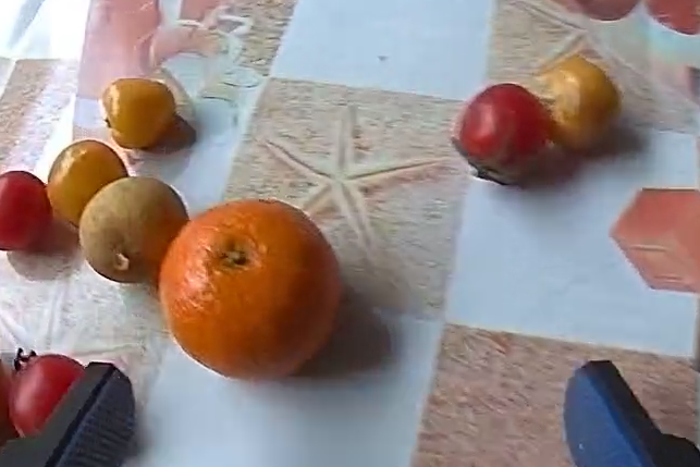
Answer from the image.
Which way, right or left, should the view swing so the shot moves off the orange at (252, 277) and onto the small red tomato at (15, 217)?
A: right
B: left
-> B: left
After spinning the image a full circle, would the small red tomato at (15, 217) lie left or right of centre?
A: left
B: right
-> A: left
